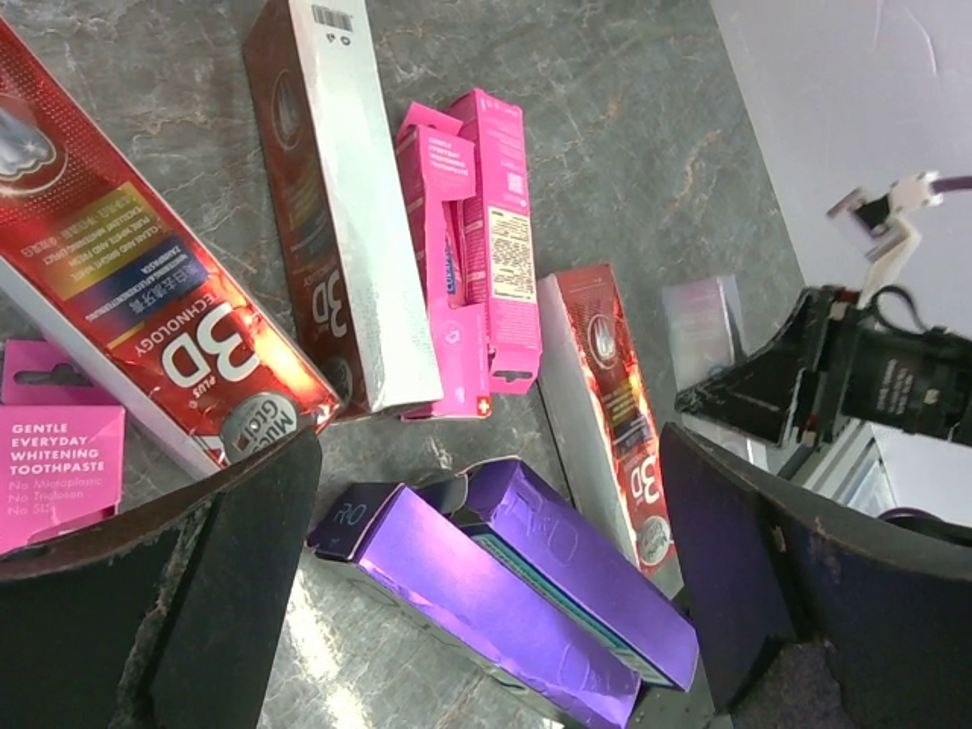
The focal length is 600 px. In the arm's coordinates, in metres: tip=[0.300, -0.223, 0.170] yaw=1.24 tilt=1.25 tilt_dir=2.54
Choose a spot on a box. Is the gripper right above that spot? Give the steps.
Box: at (350, 258)
Spot straight below the gripper: (273, 482)
Gap right in the image: about 0.002 m
Gap up in the image: about 0.089 m
Image right, in the arm's axes = (cos(yaw), sin(yaw)) = (cos(1.24), sin(1.24)) = (0.325, 0.946)
Image up, in the arm's axes = (-sin(yaw), cos(yaw)) = (-0.946, 0.325)
Move = gap right * image right + gap up * image up = 0.002 * (0.325, 0.946) + 0.089 * (-0.946, 0.325) = (-0.084, 0.031) m
New position = tip + move = (0.300, -0.223) + (-0.084, 0.031) = (0.216, -0.192) m
Distance to move = sqrt((-0.084)^2 + 0.031^2) = 0.090 m
Lined up (within 0.02 m)? 0.090 >= 0.02, so no
